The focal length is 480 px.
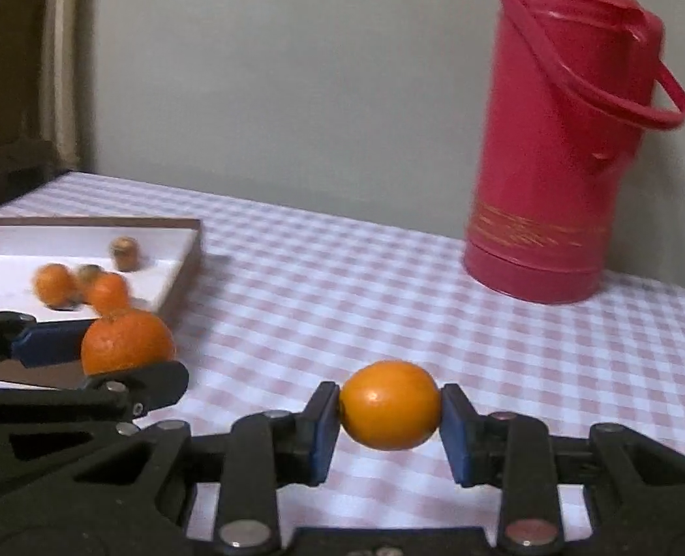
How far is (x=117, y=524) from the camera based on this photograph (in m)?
0.055

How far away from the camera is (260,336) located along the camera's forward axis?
0.374 metres

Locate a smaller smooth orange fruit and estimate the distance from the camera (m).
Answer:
(389,414), 0.128 m

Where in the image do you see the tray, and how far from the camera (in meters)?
[187,264], 0.412 meters

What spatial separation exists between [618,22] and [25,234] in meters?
0.620

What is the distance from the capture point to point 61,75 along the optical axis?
0.705 meters

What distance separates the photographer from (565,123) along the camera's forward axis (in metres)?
0.370

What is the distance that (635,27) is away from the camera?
12.04 inches

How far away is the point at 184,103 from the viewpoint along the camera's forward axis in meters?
0.691

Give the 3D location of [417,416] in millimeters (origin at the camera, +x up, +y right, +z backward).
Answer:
(-38, 20, -129)

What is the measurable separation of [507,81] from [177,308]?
349mm

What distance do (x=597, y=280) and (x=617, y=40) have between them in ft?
0.798

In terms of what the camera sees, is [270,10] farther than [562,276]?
Yes

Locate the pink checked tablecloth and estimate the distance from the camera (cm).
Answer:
[663, 359], 35.6 cm

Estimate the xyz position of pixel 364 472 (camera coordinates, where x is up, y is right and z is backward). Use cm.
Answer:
(-10.9, 1.1, -25.7)

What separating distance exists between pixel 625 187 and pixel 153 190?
0.646m

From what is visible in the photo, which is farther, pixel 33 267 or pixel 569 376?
pixel 33 267

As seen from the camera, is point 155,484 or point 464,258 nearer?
point 155,484

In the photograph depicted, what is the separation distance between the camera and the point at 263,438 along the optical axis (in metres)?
0.091

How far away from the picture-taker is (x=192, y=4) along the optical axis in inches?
24.50
